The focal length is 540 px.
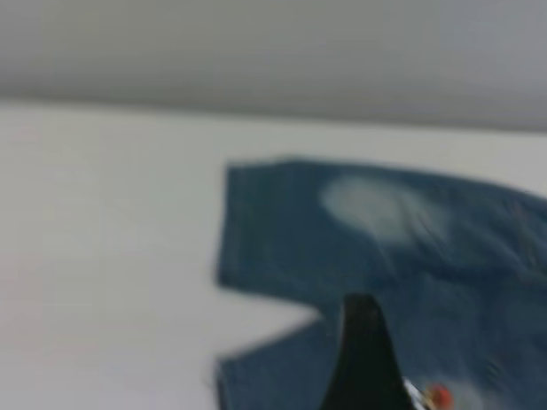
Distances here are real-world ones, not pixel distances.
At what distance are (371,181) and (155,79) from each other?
308mm

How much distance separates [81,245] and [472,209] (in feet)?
1.461

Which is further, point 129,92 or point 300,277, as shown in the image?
point 129,92

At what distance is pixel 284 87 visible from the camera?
748mm

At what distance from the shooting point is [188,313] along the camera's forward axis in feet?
1.664

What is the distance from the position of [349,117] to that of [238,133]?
0.207 metres

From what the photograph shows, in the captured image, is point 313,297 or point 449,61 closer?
point 313,297

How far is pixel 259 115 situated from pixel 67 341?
42.4cm

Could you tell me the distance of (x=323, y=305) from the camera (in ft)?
1.758

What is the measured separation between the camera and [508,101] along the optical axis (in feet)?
2.692

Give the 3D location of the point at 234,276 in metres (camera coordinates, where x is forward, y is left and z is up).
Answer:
(0.539, 0.039, -0.072)

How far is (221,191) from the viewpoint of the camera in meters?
0.609

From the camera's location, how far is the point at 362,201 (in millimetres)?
631

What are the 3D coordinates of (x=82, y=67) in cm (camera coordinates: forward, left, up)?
(68.4, 23.7, 17.1)

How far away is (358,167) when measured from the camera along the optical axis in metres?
0.666

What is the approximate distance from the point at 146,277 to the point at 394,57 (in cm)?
44.3

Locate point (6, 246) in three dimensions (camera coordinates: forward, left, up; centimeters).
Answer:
(52.0, 25.2, -4.0)

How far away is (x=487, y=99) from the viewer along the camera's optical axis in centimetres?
81.4

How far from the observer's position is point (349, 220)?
610 mm

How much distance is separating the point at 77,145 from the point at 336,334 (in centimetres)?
35.3

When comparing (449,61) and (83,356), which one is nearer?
(83,356)
